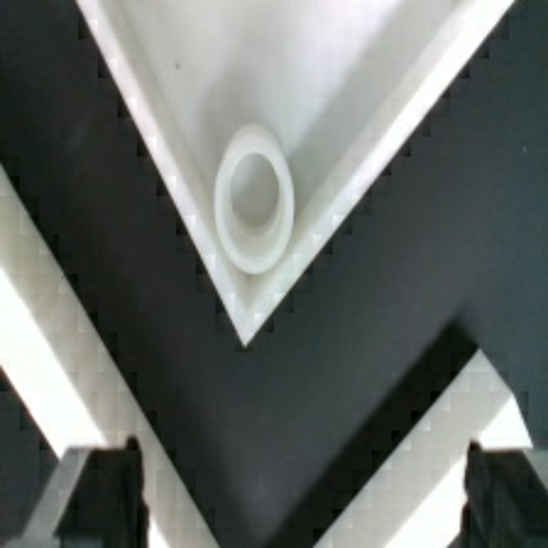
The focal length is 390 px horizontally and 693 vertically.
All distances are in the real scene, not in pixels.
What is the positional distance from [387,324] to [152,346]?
0.121m

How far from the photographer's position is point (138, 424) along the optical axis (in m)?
0.191

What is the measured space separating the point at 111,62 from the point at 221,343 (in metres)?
0.089

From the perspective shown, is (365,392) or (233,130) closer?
(233,130)

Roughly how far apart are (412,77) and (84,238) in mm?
160

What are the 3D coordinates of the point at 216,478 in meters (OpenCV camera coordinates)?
(-0.033, 0.064, 0.210)

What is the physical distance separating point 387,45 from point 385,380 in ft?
0.313

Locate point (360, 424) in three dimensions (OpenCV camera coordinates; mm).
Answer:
(45, 47, 209)

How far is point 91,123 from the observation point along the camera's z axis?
17.8 centimetres

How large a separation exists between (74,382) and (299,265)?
0.349 ft

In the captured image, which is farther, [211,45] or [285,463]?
[285,463]

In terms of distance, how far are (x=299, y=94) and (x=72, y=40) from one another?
0.103m

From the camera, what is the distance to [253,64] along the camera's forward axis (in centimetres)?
17.7

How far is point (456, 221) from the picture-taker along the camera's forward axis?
193 millimetres

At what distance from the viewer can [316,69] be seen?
0.588 ft

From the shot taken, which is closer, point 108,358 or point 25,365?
point 25,365

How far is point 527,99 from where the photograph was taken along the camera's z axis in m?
0.185

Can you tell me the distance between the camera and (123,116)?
17.8 cm

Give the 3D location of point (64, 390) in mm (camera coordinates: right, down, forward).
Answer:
(-93, 30, 170)

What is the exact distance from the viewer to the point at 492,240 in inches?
7.71

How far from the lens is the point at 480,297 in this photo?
200 mm
